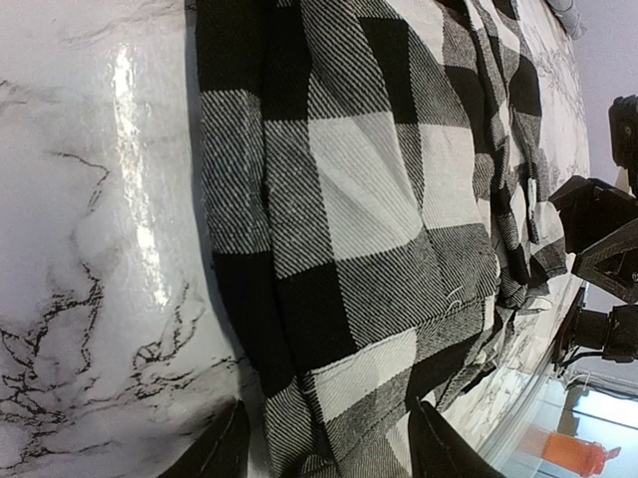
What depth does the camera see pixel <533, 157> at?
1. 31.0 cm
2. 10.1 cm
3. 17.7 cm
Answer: 3
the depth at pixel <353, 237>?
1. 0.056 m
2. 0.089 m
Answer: 2
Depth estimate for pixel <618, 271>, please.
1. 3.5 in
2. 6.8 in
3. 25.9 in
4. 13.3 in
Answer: 2
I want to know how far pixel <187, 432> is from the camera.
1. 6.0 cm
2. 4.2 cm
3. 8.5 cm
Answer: 3
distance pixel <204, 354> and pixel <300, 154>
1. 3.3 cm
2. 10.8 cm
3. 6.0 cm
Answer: 3
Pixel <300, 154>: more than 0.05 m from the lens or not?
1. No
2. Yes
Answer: 2
